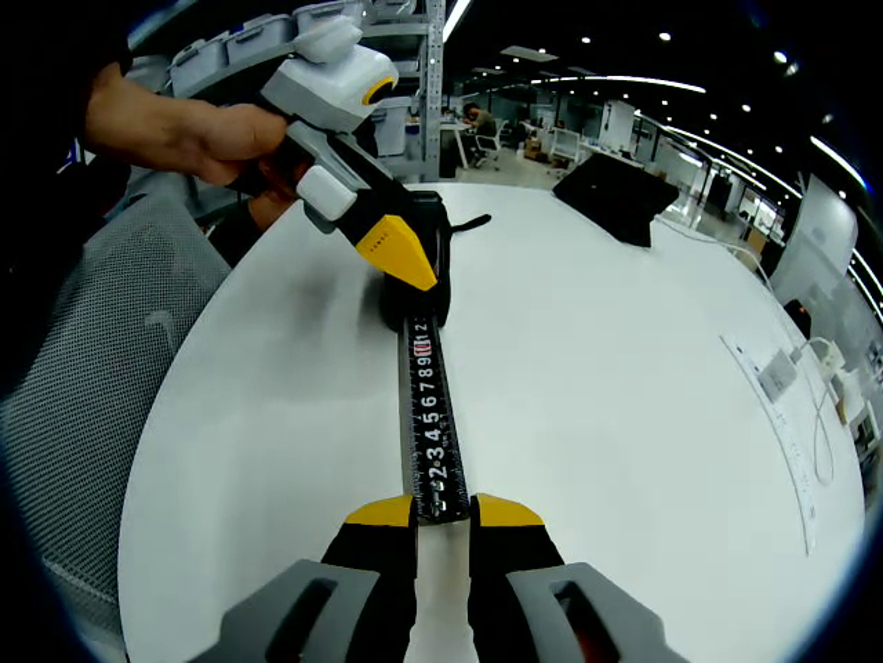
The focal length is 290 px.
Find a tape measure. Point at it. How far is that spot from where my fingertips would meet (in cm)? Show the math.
Where the fingertips would meet: at (453, 486), depth ≈ 12.5 cm
Tape measure: at (439, 493), depth ≈ 11.0 cm
Ahead = object depth - fingertip depth = 11.0 - 12.5 = -1.5 cm
Right of the fingertips ≈ -0.6 cm
Down from the fingertips ≈ -0.4 cm
Straight-line distance = √(ahead² + right² + down²) = √((-1.5)² + (-0.6)² + (-0.4)²) = 1.7 cm
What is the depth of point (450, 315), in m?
0.23
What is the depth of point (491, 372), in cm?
18.9
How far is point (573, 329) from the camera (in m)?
0.22
